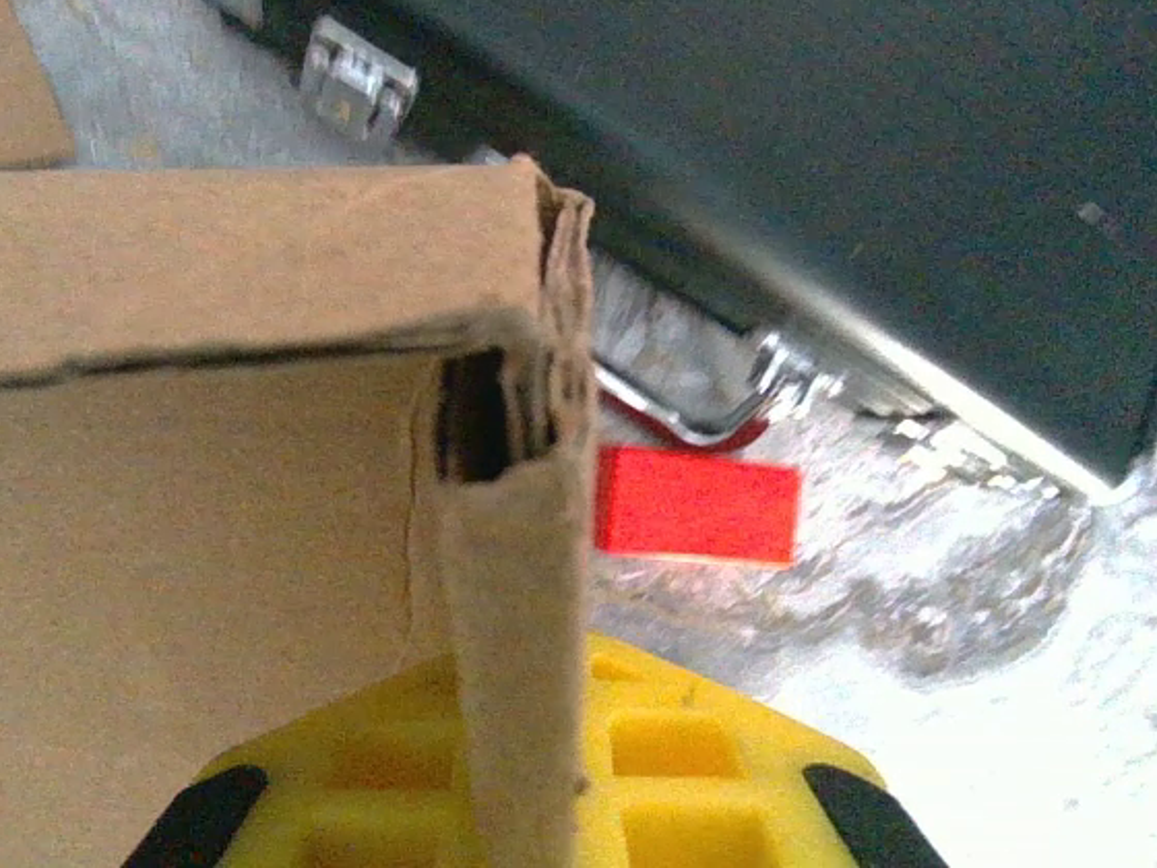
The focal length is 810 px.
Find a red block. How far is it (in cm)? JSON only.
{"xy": [666, 501], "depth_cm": 22.2}
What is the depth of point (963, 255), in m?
0.213
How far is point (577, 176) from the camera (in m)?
0.196
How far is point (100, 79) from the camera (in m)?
0.209
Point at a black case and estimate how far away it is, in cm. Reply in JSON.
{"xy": [877, 108], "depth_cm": 20.4}
